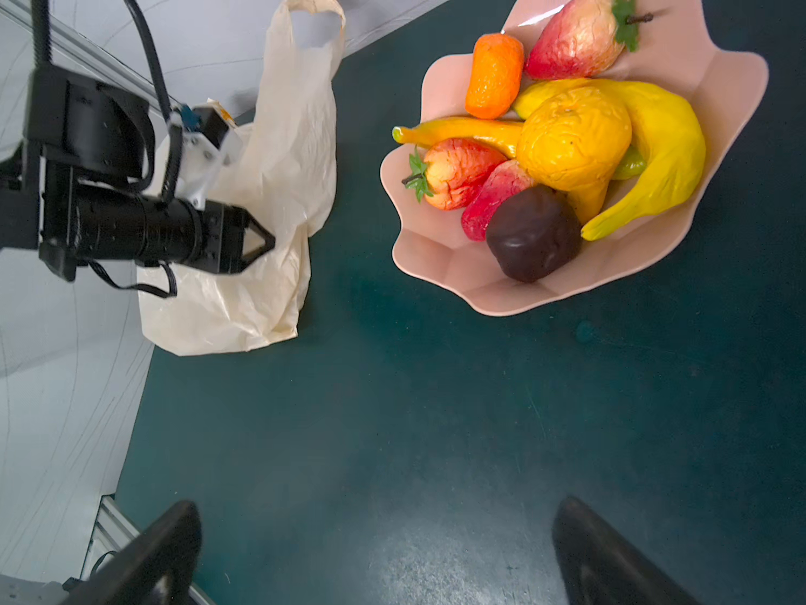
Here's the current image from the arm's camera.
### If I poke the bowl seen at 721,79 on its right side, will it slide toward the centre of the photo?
yes

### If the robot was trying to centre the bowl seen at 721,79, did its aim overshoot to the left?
yes

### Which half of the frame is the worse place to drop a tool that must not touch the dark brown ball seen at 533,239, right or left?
right

